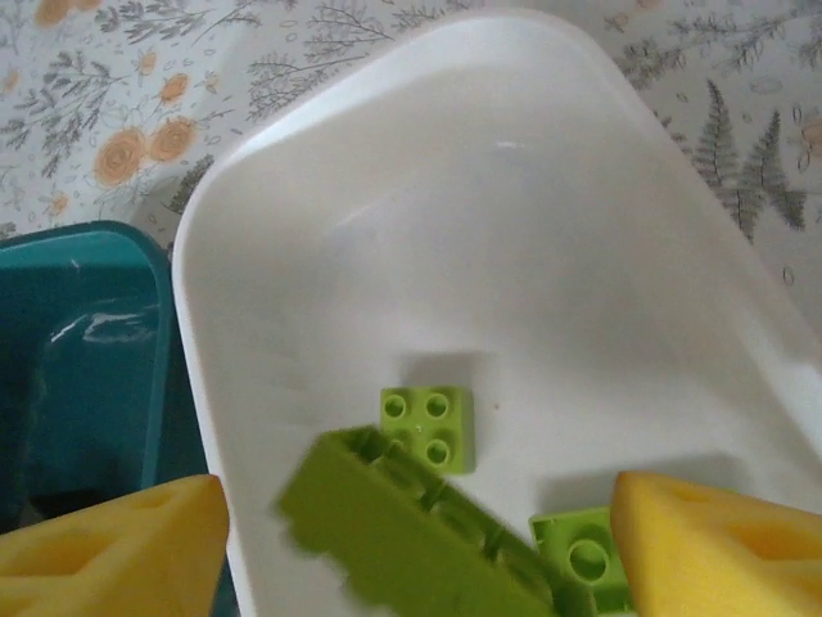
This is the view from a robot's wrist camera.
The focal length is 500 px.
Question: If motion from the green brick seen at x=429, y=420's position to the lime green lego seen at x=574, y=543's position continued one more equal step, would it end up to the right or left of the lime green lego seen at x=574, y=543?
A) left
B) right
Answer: B) right

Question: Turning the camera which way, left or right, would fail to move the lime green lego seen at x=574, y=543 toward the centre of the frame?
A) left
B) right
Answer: A) left

